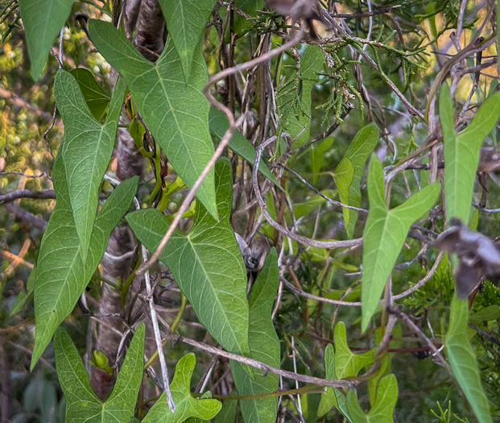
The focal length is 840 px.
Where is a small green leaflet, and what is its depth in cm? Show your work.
Location: (70, 256)
Endpoints: (31, 367), (130, 179)
Apparent size = √((130 - 31)² + (367 - 179)²) = 212 px
Actual size ≈ 8.2 cm
Distance from the camera = focal length × actual size / apparent size = 840 × 8.2 / 212 = 32.5 cm
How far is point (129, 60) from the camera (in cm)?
30.4
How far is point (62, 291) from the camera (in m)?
0.321
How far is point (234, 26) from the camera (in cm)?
38.7
